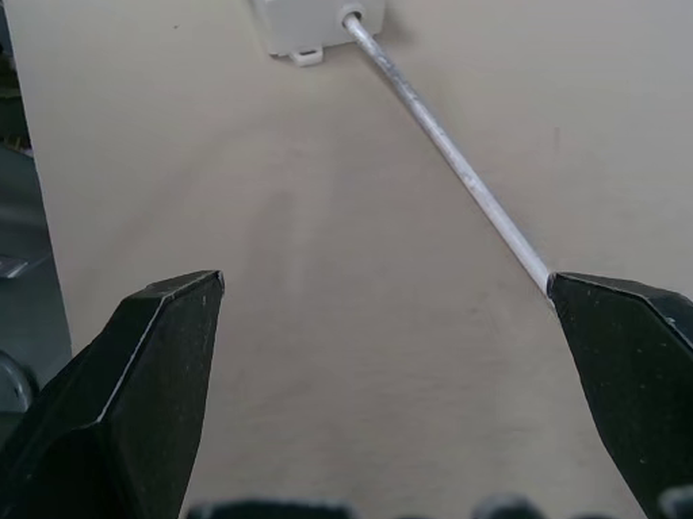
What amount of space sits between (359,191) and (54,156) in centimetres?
12.5

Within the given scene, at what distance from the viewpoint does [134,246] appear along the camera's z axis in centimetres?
19.6

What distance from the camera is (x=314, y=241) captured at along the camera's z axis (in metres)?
0.203

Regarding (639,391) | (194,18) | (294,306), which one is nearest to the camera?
(639,391)

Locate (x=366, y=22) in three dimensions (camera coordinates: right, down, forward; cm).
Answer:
(1.0, -11.5, 25.3)

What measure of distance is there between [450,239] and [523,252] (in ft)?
0.093

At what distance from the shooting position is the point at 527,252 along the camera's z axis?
20.5 cm

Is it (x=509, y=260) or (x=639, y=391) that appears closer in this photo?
(x=639, y=391)

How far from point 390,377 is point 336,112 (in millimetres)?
123

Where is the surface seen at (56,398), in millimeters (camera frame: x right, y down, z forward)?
(-33, 16, 61)

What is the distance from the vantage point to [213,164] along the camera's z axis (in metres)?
0.217

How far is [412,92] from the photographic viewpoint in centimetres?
24.3

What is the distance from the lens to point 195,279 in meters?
0.091

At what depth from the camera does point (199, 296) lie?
8.8cm

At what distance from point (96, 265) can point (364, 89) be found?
0.456 ft

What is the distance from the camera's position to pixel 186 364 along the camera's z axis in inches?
3.15

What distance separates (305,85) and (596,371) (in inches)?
7.69

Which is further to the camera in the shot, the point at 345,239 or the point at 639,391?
the point at 345,239

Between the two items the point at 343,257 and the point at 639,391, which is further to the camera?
the point at 343,257

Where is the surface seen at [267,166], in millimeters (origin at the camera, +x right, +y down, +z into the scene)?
(-33, -38, 218)

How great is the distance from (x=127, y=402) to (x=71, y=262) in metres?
0.150

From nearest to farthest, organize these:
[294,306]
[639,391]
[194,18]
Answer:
[639,391] → [294,306] → [194,18]

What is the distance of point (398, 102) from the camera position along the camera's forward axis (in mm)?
244
